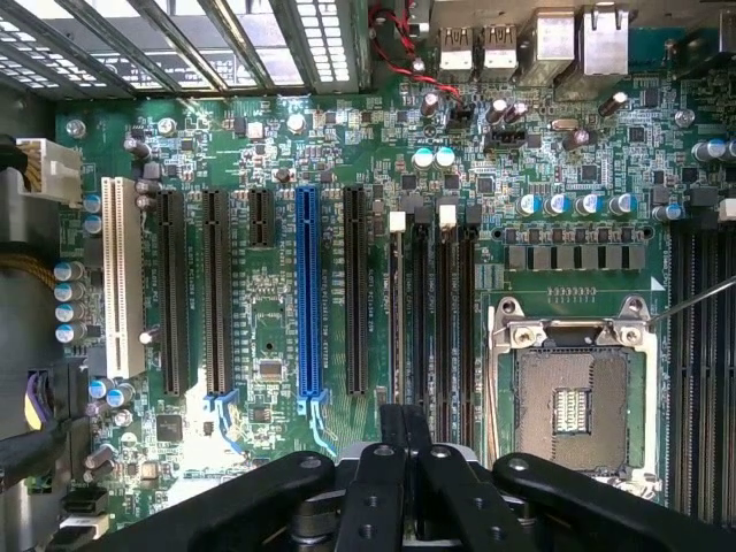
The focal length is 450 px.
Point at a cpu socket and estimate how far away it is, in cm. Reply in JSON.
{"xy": [572, 397], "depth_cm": 20.0}
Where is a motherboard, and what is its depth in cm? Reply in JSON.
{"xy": [266, 288], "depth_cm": 20.4}
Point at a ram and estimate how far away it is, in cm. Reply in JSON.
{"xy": [420, 328], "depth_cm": 19.9}
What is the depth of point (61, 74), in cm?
17.7
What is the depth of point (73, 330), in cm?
19.9
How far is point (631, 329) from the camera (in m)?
0.194
